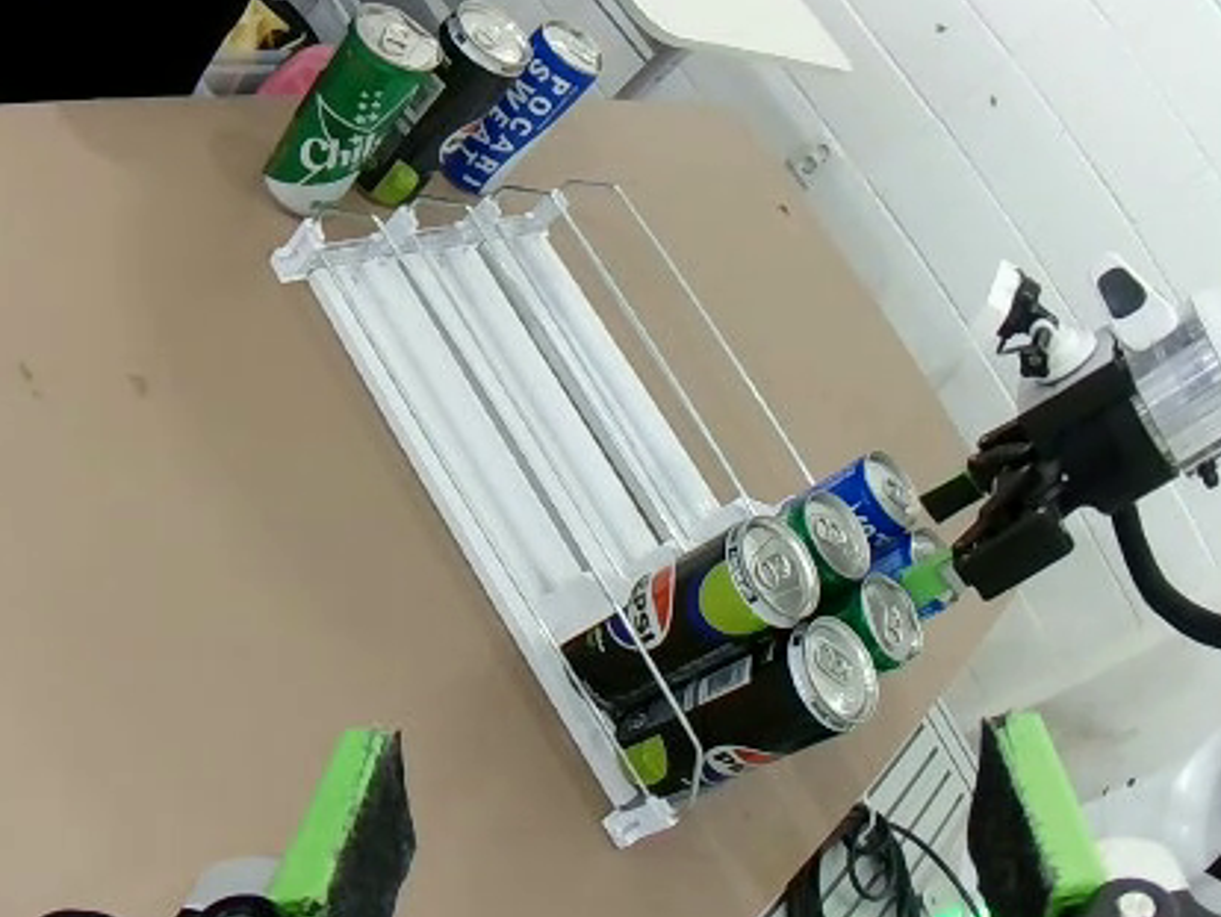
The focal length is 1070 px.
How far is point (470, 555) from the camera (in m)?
0.567
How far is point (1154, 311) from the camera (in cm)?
50.4
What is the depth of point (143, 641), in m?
0.434
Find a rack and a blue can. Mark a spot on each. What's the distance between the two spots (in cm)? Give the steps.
Rack: pixel (570, 487), depth ≈ 63.6 cm
Blue can: pixel (871, 487), depth ≈ 59.2 cm
Difference in the image plane ≈ 17.2 cm
Depth difference = 63.6 - 59.2 = 4.4 cm
Distance = sqrt(difference in the image plane^2 + depth difference^2) = sqrt(17.2^2 + 4.4^2) = 17.8 cm
